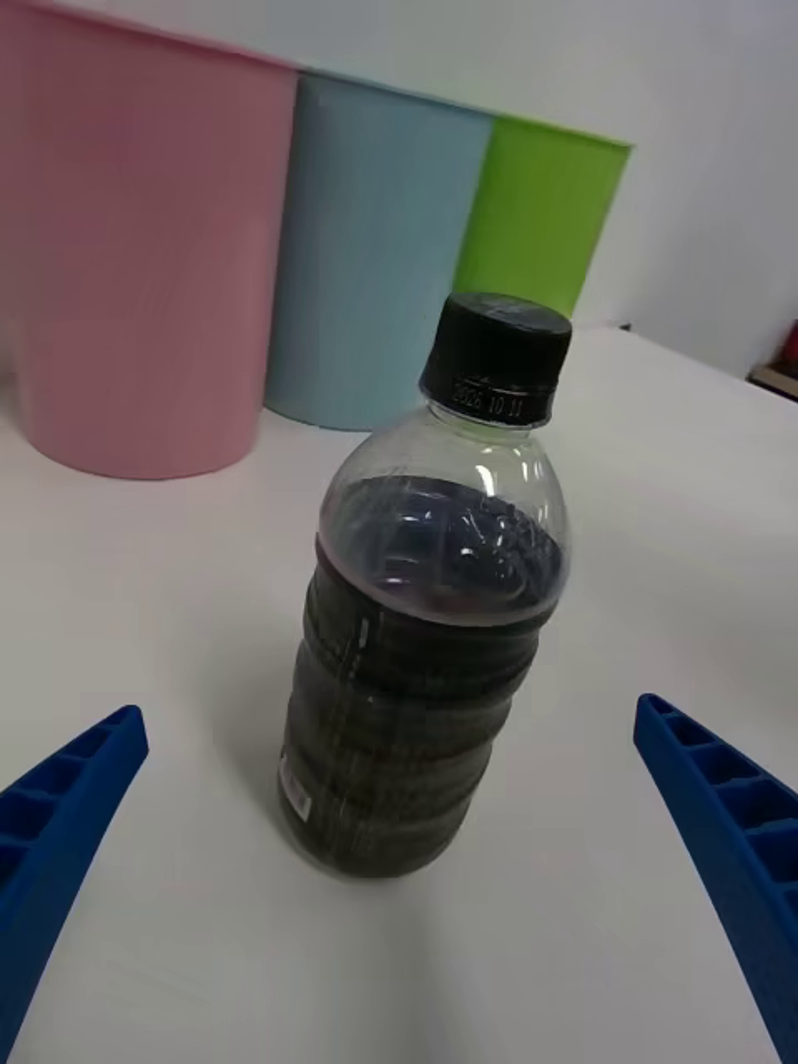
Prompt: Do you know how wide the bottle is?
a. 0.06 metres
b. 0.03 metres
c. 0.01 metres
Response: a. 0.06 metres

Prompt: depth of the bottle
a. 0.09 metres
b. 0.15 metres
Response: b. 0.15 metres

